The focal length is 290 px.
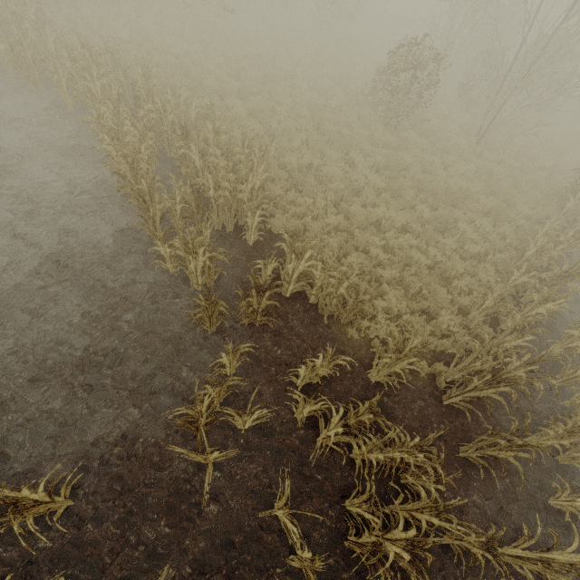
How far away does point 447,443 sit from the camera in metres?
5.78

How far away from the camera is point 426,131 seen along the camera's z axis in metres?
13.0

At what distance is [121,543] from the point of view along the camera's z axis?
4152mm

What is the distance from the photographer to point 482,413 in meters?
6.29

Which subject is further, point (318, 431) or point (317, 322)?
point (317, 322)

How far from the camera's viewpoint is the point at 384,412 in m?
5.90

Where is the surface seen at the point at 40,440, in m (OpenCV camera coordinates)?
(-4.01, 2.42, 4.66)

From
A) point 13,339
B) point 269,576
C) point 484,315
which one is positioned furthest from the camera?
point 484,315

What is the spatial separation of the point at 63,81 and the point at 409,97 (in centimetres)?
1239

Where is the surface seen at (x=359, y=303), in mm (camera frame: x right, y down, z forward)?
(1470, 279, 6148)

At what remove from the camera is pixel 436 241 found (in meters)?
9.17

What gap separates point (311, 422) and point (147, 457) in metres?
2.87

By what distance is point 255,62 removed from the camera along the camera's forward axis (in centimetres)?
1399

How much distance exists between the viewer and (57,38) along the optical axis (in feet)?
33.9

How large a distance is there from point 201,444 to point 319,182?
8143 millimetres

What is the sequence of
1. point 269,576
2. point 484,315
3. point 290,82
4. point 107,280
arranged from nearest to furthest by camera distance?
point 269,576, point 107,280, point 484,315, point 290,82

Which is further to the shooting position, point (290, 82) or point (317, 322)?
point (290, 82)

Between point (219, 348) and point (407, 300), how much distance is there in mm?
4970

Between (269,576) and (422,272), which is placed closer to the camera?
(269,576)

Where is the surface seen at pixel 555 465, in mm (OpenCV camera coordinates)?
(5452, 3607, 5965)

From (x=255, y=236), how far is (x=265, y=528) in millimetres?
5918

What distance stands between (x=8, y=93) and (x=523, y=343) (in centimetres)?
1677

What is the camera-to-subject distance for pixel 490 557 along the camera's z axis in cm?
396
